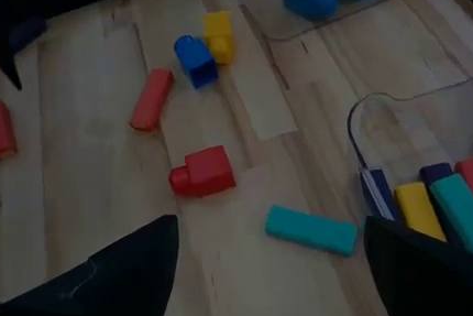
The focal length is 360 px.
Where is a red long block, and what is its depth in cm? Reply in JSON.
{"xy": [161, 78], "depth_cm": 40.4}
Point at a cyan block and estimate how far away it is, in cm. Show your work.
Location: (323, 233)
Edge pixels: (268, 220), (354, 241)
Span in pixels = √((354 − 268)² + (241 − 220)²) = 89 px
Real span ≈ 7.4 cm
Distance from the camera = focal length × real span ÷ span in pixels = 360 × 7.4 ÷ 89 = 29.9 cm
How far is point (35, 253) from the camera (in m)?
0.34
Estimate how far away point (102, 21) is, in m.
0.49
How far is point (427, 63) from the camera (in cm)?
38.4
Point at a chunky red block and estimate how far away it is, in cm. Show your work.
Location: (201, 177)
Edge pixels: (170, 184), (229, 165)
Span in pixels = √((229 − 170)² + (184 − 165)²) = 62 px
Real span ≈ 5.7 cm
Distance from the camera = focal length × real span ÷ span in pixels = 360 × 5.7 ÷ 62 = 33.1 cm
